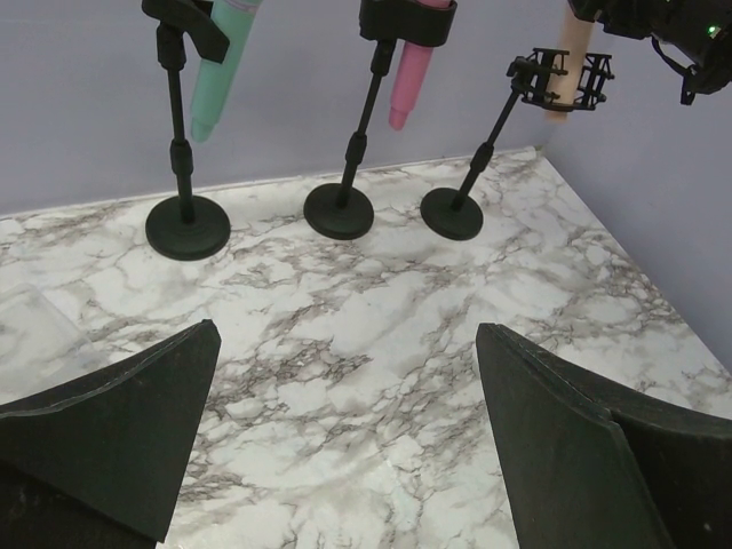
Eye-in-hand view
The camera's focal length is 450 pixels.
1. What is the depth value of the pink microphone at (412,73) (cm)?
50.8 centimetres
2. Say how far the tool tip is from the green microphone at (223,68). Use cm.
36.1 centimetres
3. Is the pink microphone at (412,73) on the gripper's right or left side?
right
